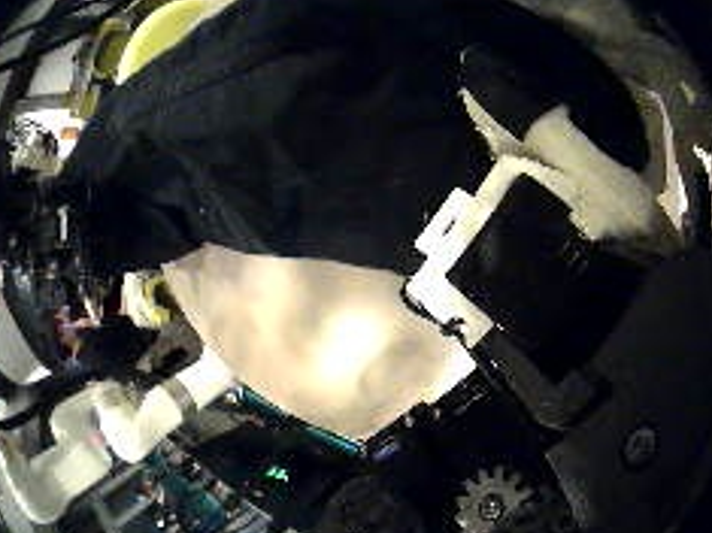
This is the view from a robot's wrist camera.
What distance is the spot at (313, 446) from the camera at?
418 mm

What's the range from the camera to the spot at (346, 334)?
269 mm

Which of the spot at (413, 177) or the spot at (407, 358) is the shorter distance from the camera?
the spot at (413, 177)

I want to know how far the spot at (328, 264) is from the camera.
259 mm

The spot at (389, 310) is how far from the camera?
244 mm

